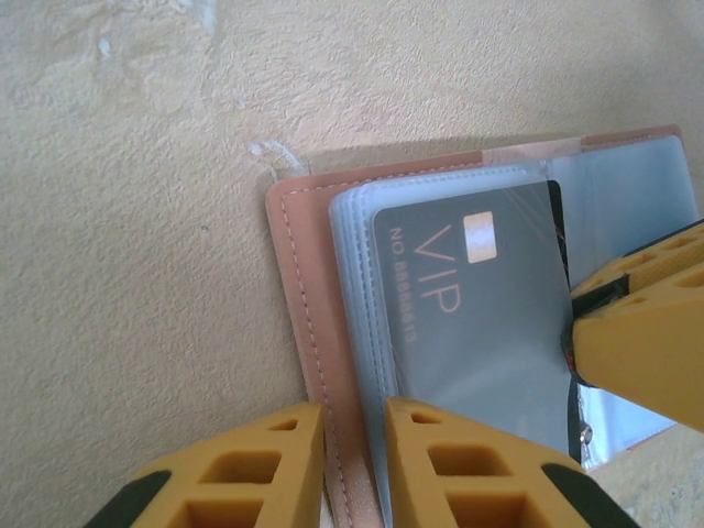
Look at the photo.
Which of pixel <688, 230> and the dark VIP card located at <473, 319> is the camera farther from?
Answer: Probably pixel <688, 230>.
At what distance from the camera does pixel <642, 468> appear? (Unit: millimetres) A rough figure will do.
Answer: 151 millimetres or so.
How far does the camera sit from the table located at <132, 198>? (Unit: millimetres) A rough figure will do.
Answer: It's about 83 millimetres away.
